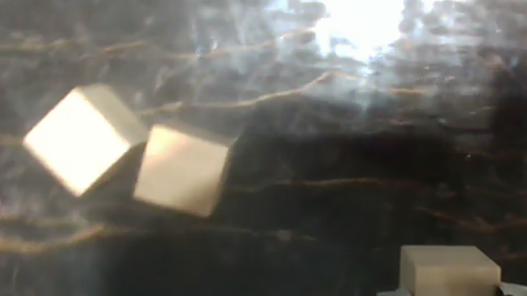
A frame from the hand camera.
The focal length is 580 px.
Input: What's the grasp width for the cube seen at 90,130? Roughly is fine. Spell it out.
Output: Four centimetres.
